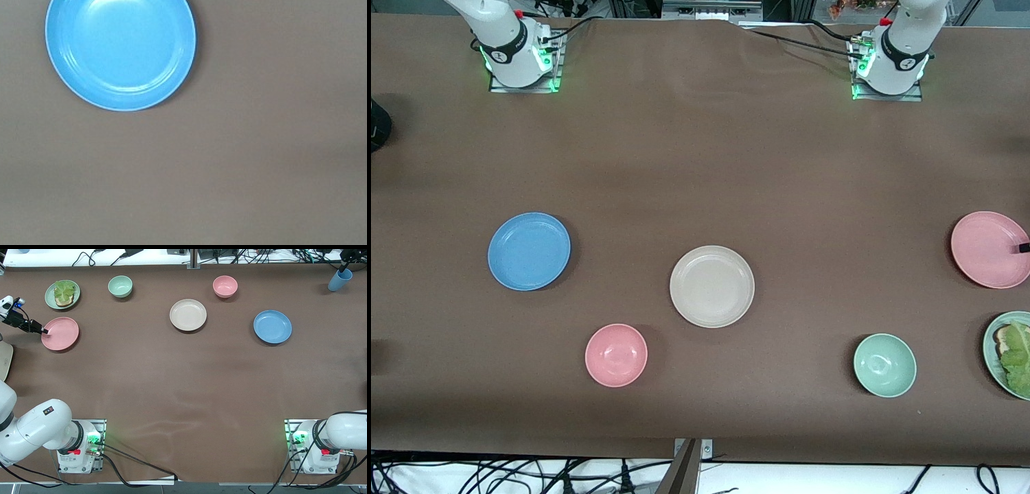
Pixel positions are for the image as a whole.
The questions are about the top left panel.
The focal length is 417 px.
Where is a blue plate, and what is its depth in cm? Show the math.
Pixel: (120, 32)
Endpoints: (45, 35), (196, 35)
Span in pixels = 196 - 45 = 151 px
True span ≈ 20.2 cm
Distance from the camera = focal length * true span / span in pixels = 417 * 20.2 / 151 = 55.8 cm
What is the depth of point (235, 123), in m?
0.600
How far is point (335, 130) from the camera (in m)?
0.598
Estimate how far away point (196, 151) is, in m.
0.612
